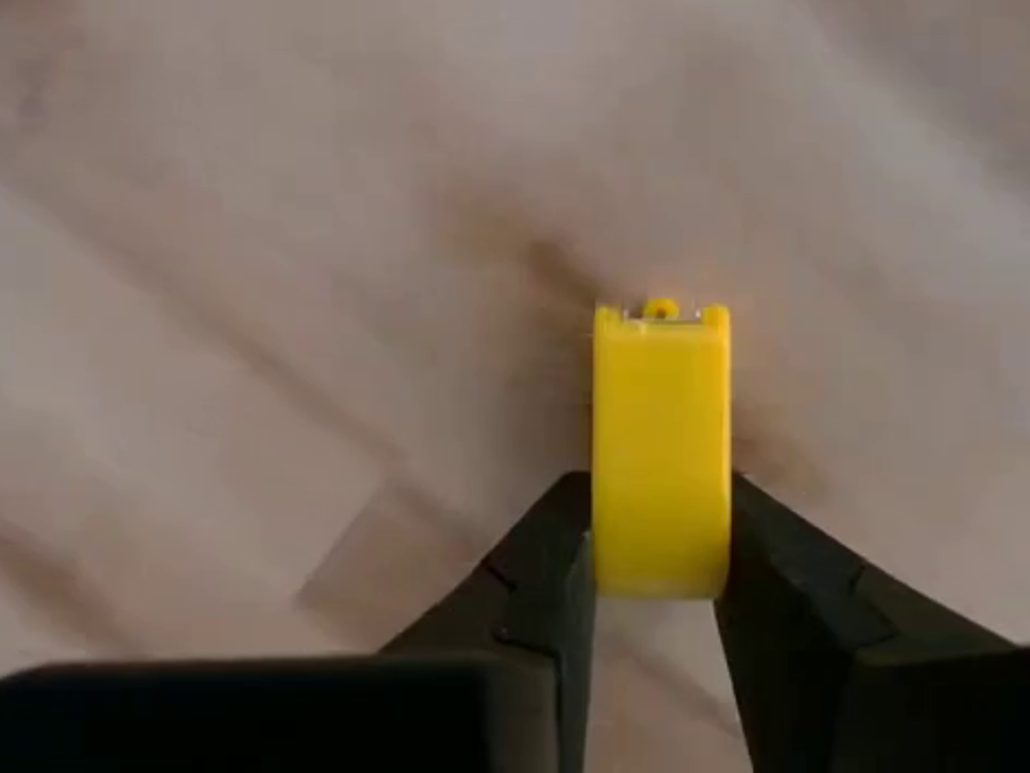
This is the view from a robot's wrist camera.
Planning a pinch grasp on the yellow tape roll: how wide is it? 0.017 metres
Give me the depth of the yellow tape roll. 0.092 metres
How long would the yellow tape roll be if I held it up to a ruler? 0.041 metres
